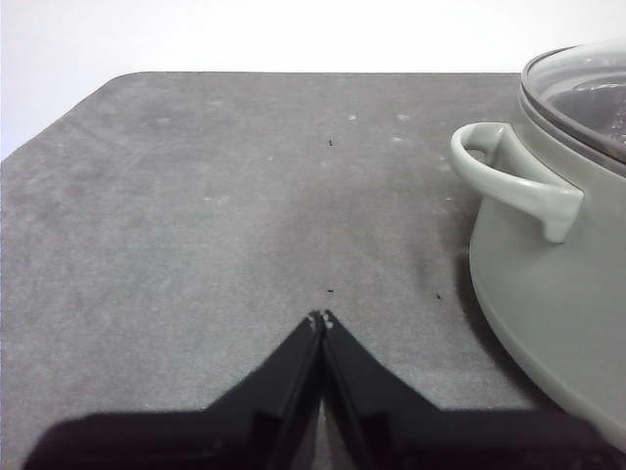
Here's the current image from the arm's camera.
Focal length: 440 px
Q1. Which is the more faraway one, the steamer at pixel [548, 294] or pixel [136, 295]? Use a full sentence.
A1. Comparing pixel [136, 295] and the steamer at pixel [548, 294], the more distant object is pixel [136, 295].

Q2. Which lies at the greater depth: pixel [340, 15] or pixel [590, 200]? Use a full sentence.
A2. Of pixel [340, 15] and pixel [590, 200], the more distant from the viewpoint is pixel [340, 15].

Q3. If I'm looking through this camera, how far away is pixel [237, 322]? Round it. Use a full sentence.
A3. The image puts pixel [237, 322] at a depth of 11 in.

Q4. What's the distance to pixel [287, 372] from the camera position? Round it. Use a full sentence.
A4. The depth at pixel [287, 372] is 4 in.

